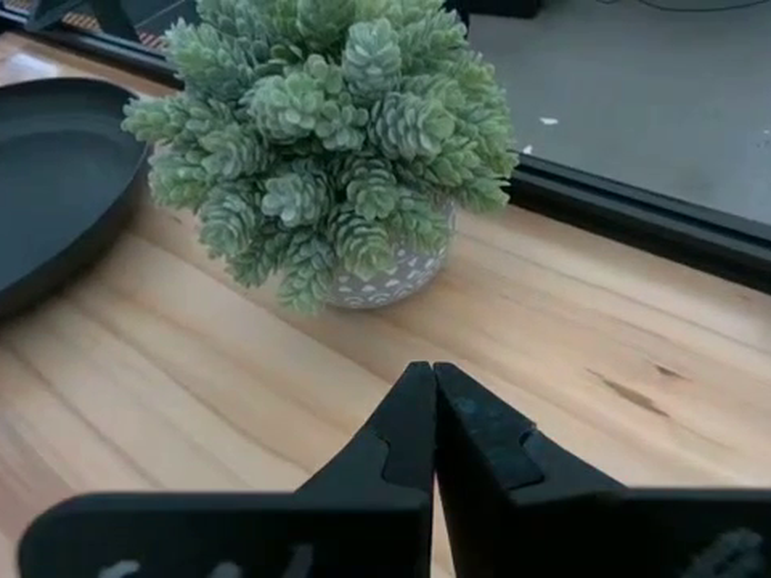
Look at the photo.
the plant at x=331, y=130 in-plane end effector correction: Left: 1.1 in, up: 1.8 in
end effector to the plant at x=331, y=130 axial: 3.2 in
